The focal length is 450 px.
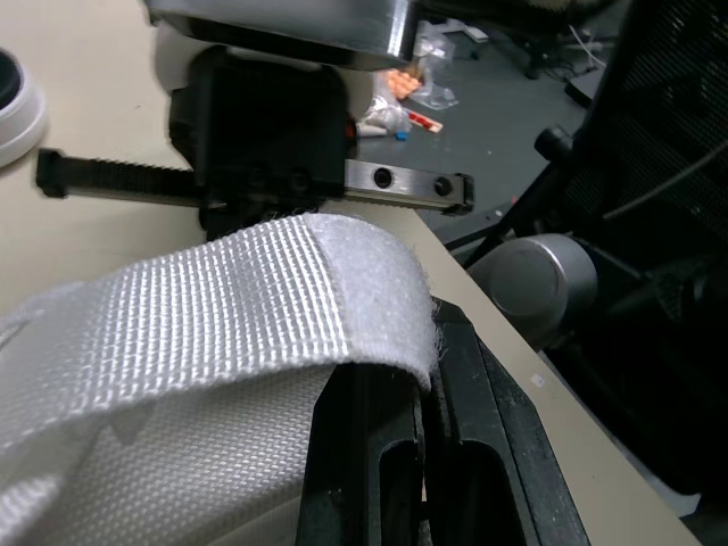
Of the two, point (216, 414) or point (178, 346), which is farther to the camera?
point (216, 414)

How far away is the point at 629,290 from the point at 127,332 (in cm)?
35.1

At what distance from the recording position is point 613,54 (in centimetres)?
46.9

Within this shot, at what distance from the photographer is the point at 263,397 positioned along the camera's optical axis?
92mm

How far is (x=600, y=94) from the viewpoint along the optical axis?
0.503m

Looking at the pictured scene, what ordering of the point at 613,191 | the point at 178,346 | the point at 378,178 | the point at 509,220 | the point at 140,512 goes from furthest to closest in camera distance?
the point at 509,220 → the point at 613,191 → the point at 378,178 → the point at 140,512 → the point at 178,346

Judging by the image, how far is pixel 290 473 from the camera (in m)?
0.092

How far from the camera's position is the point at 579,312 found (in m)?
0.344

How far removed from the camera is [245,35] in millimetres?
78

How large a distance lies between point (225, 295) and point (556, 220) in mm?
621

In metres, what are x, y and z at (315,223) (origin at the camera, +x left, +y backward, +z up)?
(0.007, -0.068, 0.007)

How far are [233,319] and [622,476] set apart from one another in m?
0.169

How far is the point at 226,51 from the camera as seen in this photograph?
103mm

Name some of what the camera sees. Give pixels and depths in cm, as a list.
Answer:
- woven white strap (262, 296): 6.0 cm

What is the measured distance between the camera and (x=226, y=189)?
0.111m

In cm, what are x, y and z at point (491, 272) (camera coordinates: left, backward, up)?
(-10.8, -38.0, 0.0)

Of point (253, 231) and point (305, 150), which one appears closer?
point (253, 231)

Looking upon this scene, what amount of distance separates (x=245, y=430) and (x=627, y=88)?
1.745 feet
